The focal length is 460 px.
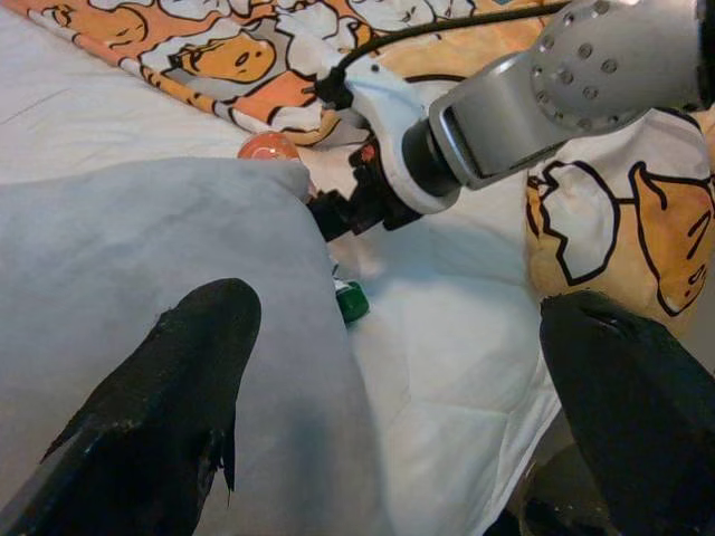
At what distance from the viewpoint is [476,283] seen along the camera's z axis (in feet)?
1.247

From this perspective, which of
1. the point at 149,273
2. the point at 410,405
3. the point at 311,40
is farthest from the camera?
the point at 311,40

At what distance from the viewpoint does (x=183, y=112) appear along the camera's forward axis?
0.516m

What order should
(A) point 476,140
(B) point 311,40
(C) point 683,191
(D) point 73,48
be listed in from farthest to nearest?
(D) point 73,48, (B) point 311,40, (C) point 683,191, (A) point 476,140

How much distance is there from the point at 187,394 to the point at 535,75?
217 mm

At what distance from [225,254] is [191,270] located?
1.8 centimetres

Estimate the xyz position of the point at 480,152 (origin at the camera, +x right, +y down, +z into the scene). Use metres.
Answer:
(0.066, -0.065, 0.248)

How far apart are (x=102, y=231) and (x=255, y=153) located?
19.6 centimetres

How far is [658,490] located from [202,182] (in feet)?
0.775

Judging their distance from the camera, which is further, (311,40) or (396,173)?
(311,40)

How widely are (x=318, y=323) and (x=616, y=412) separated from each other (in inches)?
6.53

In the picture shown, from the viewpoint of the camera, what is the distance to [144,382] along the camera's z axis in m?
0.064

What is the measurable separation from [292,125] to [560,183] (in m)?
0.271

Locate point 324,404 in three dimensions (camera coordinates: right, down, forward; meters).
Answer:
(-0.016, 0.061, 0.208)

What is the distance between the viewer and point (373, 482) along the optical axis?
0.690ft

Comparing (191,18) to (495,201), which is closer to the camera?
(495,201)

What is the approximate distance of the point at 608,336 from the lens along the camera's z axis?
7.9 cm

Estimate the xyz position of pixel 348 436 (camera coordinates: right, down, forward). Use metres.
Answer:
(-0.006, 0.075, 0.208)

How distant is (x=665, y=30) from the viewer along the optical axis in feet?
0.575

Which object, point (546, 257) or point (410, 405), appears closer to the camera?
point (410, 405)

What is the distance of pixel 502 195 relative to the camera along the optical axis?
1.387 feet

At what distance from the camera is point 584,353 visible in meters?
0.084

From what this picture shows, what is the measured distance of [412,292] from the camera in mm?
370
